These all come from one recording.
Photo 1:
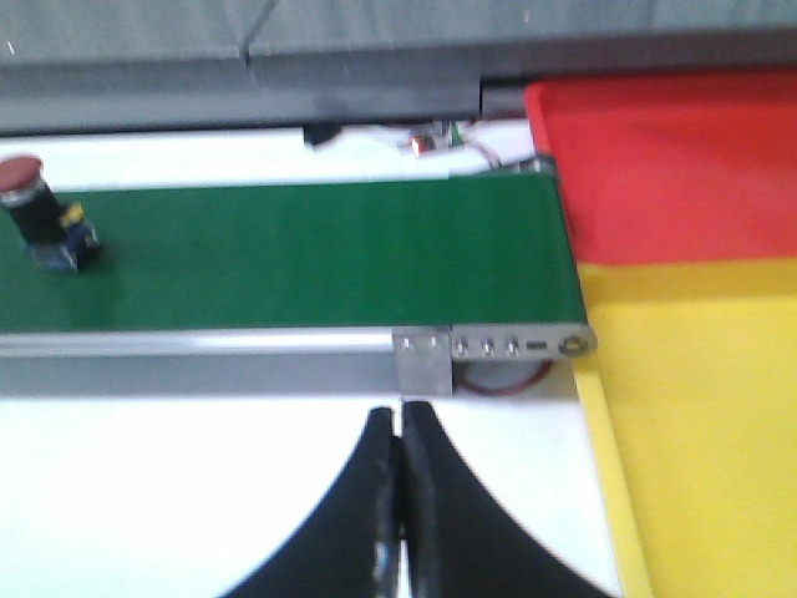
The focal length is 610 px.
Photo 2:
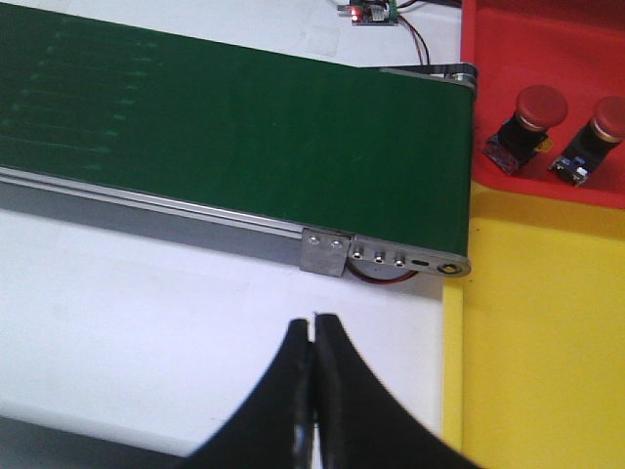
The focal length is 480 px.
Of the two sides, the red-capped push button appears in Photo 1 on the left.
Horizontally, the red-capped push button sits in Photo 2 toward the right.
